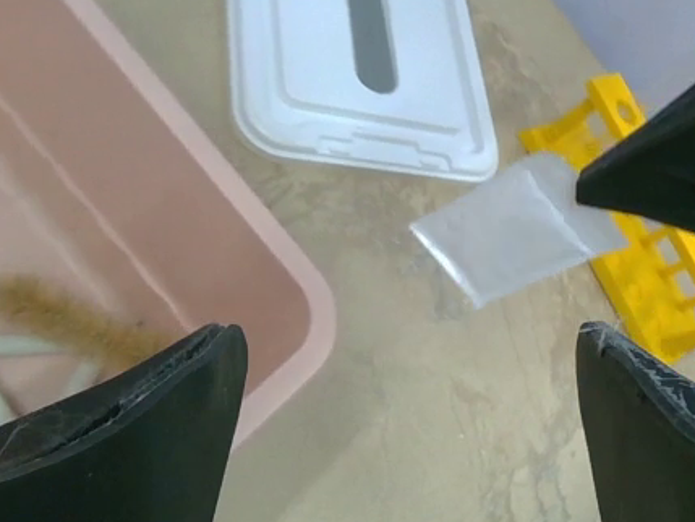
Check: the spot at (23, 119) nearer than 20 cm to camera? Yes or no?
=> no
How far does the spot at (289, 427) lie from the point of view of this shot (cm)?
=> 41.3 cm
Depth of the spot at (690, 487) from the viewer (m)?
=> 0.079 m
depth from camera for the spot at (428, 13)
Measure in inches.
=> 22.5 in
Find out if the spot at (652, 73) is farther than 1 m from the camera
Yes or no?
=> no
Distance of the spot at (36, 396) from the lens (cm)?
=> 36.0 cm
